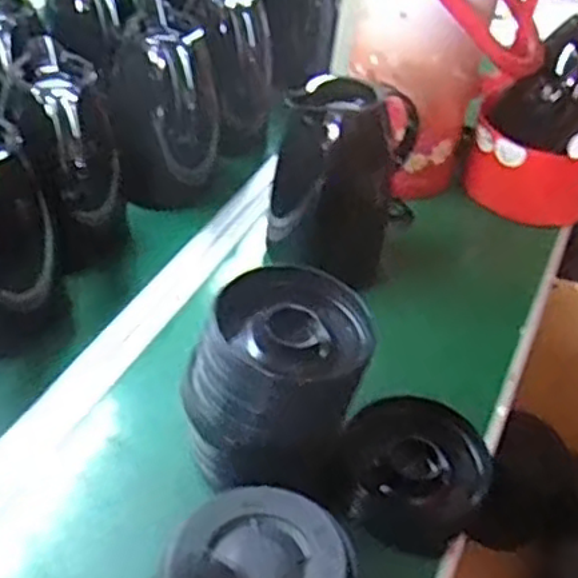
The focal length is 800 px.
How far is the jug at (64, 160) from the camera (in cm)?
80.6
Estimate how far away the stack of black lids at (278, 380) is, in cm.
64.7
